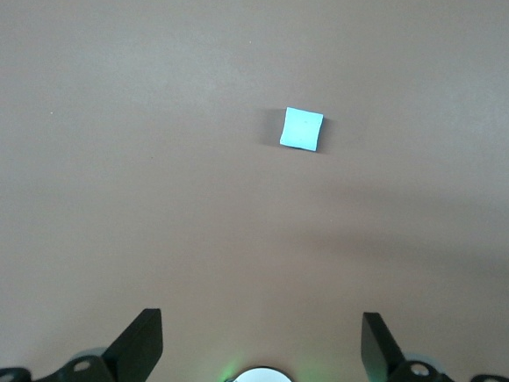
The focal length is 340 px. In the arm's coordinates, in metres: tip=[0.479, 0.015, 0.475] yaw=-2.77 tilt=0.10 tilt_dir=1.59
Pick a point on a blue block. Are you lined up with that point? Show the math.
Blue block: pixel (303, 130)
Where the gripper would land: (287, 189)
Gap right in the image ≈ 0.029 m
Gap up in the image ≈ 0.106 m
Image right, in the arm's axes = (cos(yaw), sin(yaw)) = (cos(-2.77), sin(-2.77)) = (-0.932, -0.363)
Image up, in the arm's axes = (-sin(yaw), cos(yaw)) = (0.363, -0.932)
Move = gap right * image right + gap up * image up = 0.029 * (-0.932, -0.363) + 0.106 * (0.363, -0.932) = (0.011, -0.109) m
Target = tip + move = (0.479, 0.015) + (0.011, -0.109) = (0.490, -0.094) m
Distance to move = sqrt(0.011^2 + (-0.109)^2) = 0.110 m
Lined up (within 0.02 m)? 0.110 >= 0.02, so no
